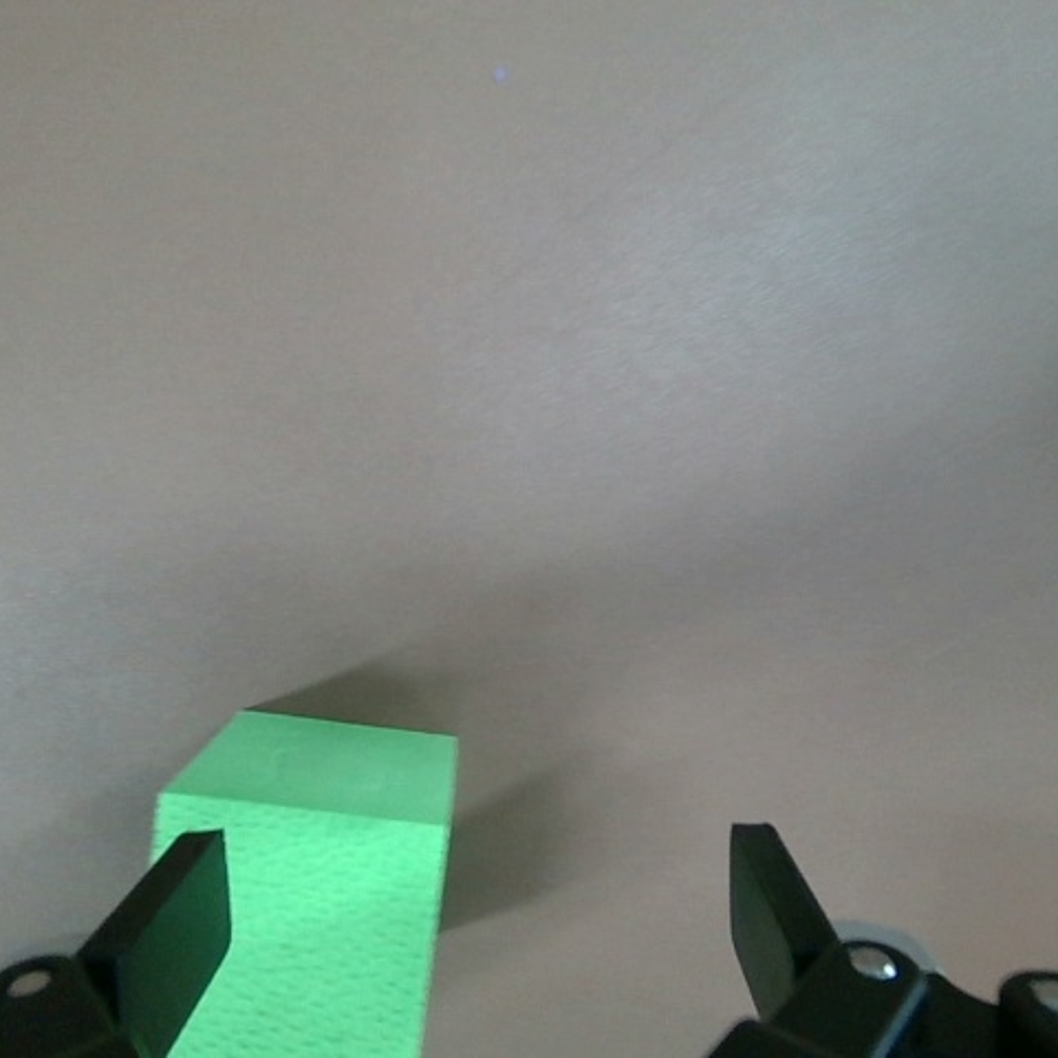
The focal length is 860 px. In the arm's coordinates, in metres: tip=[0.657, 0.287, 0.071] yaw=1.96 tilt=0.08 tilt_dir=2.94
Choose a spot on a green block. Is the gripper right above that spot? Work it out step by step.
Green block: pixel (300, 882)
Going straight down, the gripper lands at: (483, 733)
Gap right in the picture ≈ -0.038 m
Gap up in the picture ≈ -0.014 m
Picture right, in the arm's axes = (cos(yaw), sin(yaw)) = (cos(1.96), sin(1.96)) = (-0.379, 0.925)
Picture up, in the arm's axes = (-sin(yaw), cos(yaw)) = (-0.925, -0.379)
Move = gap right · picture right + gap up · picture up = -0.038 · (-0.379, 0.925) + (-0.014) · (-0.925, -0.379) = (0.027, -0.030) m
Goal = tip + move = (0.657, 0.287) + (0.027, -0.030) = (0.684, 0.257) m
Length of the move = √(0.027² + (-0.030)²) = 0.040 m
Lined up (within 0.02 m)? 0.040 ≥ 0.02, so no
